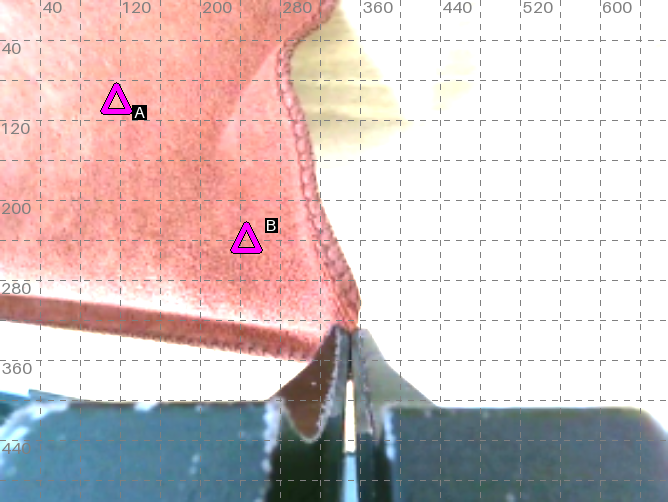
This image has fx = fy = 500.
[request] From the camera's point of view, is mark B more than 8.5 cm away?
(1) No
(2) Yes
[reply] 2
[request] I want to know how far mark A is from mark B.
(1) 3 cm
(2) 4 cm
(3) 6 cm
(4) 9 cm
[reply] 4
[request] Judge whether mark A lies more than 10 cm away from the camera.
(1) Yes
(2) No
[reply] 1
